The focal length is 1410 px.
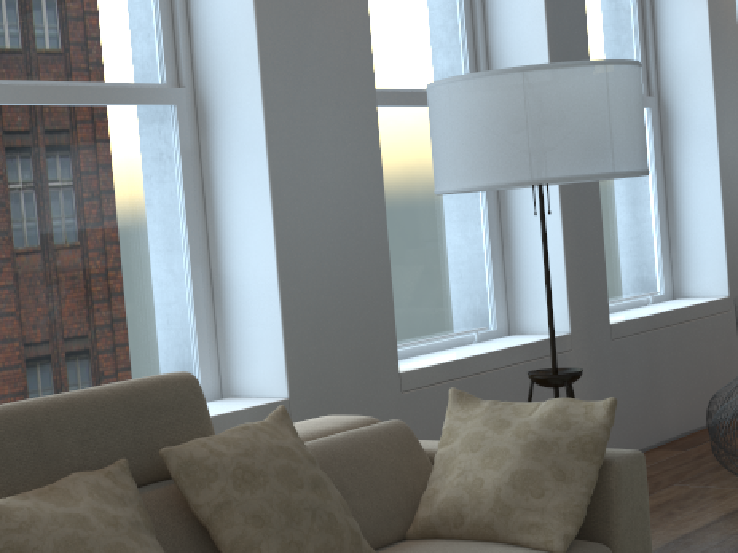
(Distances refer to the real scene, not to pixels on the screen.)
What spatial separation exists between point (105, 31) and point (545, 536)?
2399 mm

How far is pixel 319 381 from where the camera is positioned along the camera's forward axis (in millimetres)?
5267

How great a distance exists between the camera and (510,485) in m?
3.88

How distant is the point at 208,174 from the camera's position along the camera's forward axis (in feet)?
17.3

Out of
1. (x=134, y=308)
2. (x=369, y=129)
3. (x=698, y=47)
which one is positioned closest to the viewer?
(x=134, y=308)

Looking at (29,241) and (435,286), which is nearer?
(29,241)

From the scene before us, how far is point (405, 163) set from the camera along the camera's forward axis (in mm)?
6365

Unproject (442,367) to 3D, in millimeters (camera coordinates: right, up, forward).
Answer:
(298, -376, 5926)

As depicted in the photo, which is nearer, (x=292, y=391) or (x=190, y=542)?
(x=190, y=542)

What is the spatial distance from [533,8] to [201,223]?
7.56 ft

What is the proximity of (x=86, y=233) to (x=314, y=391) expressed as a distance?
41.5 inches

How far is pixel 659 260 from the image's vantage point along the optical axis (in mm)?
8355

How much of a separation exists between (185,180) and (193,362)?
675mm

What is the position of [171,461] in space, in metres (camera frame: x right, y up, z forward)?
(-0.48, -0.45, 3.39)

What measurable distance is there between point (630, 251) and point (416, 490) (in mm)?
4224

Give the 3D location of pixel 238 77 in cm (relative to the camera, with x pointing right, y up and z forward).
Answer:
(-48, 73, 513)

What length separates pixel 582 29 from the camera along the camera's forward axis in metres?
7.02

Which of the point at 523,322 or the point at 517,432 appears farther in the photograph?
the point at 523,322

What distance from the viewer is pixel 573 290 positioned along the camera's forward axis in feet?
22.4

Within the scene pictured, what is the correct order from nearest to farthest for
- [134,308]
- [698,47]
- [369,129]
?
[134,308], [369,129], [698,47]

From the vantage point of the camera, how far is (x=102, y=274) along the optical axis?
4.86 metres

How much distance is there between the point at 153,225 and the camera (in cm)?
507

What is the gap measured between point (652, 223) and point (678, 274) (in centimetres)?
36
